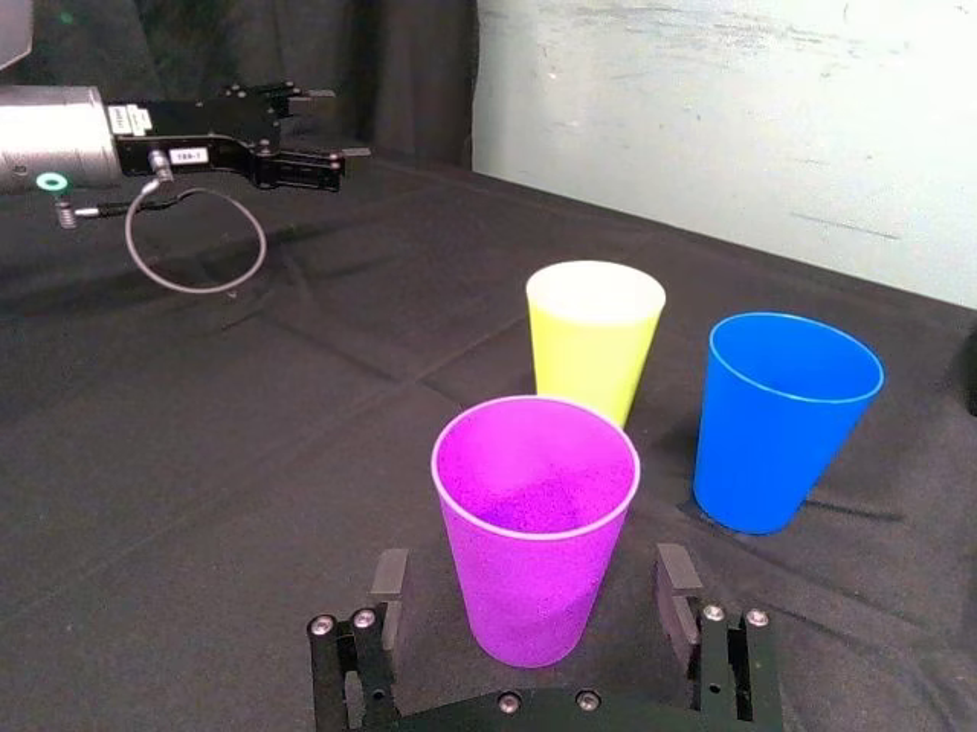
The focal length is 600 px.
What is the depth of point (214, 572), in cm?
24.6
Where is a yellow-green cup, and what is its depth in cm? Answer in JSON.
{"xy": [591, 324], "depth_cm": 25.2}
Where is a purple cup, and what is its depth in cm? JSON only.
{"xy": [538, 473], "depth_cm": 22.6}
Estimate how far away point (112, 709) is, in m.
0.200
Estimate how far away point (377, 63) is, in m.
0.883
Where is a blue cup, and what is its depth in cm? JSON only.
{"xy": [791, 354], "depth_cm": 26.2}
